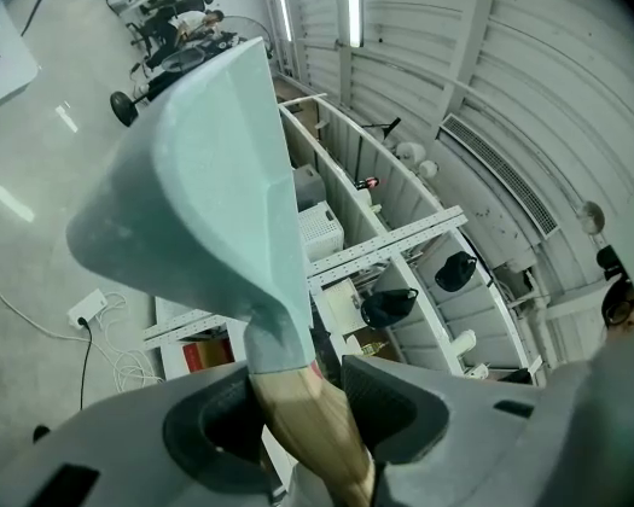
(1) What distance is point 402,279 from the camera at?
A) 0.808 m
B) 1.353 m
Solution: A
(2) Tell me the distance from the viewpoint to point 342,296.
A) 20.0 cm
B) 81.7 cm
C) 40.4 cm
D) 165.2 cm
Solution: B
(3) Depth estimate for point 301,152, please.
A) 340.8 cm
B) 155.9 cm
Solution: B
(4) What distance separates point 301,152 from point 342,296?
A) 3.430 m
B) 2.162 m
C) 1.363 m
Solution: C
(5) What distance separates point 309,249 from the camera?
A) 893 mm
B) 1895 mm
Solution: A
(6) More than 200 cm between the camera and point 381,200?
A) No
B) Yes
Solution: A
